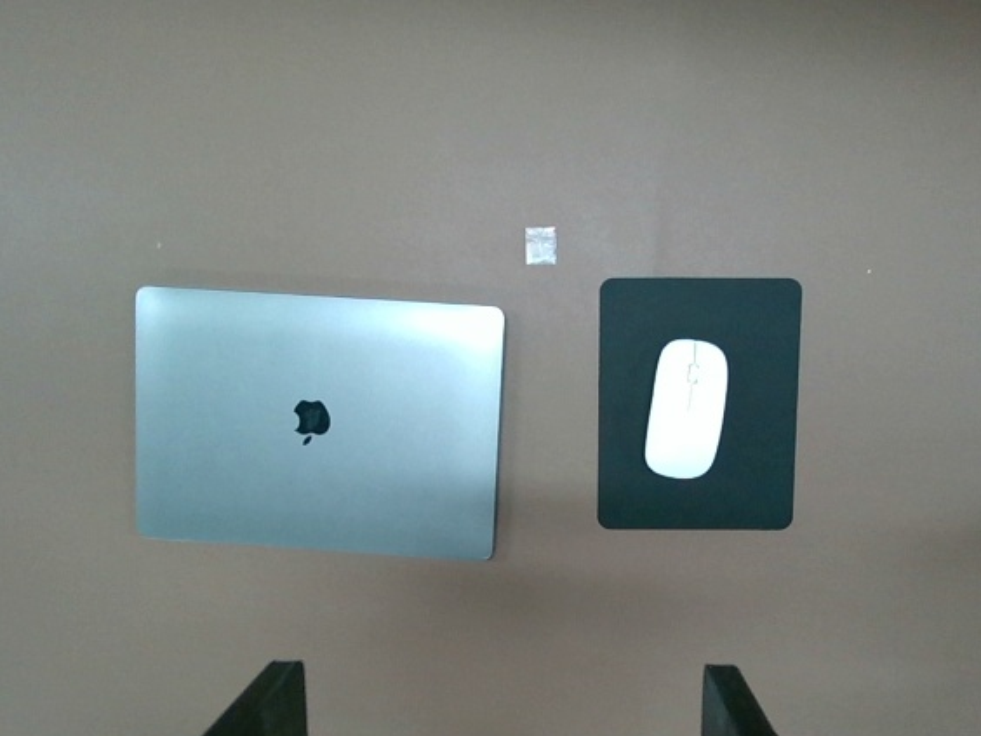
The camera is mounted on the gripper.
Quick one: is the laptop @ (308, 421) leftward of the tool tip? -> Yes.
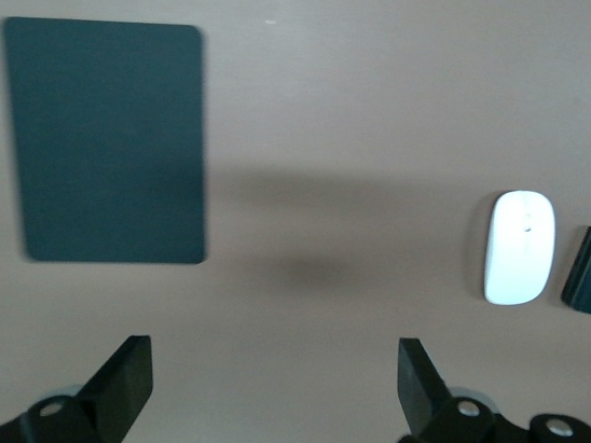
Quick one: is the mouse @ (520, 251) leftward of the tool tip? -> No.
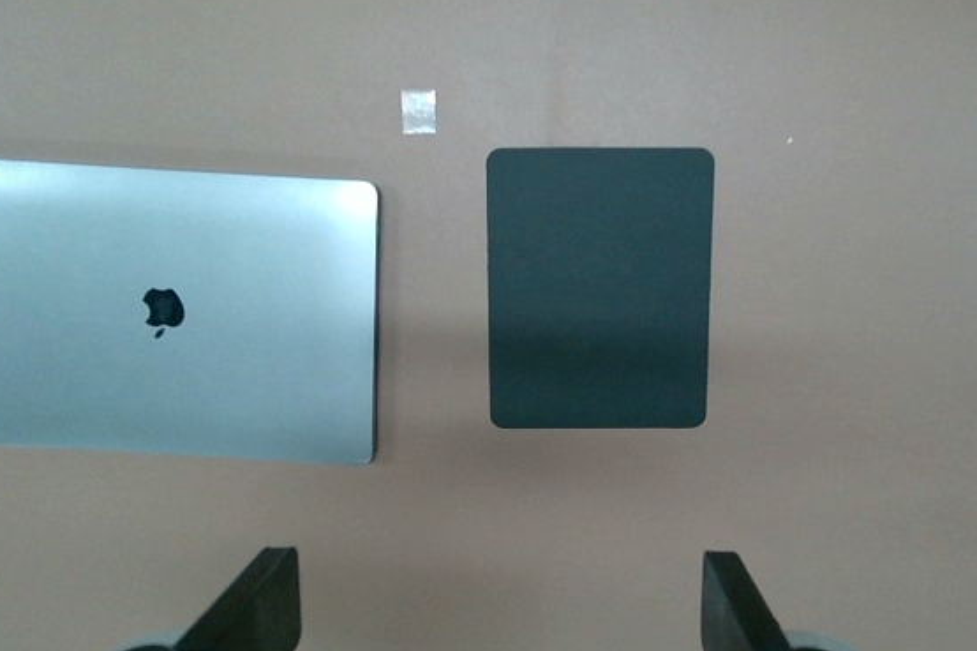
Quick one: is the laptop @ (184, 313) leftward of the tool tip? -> Yes.
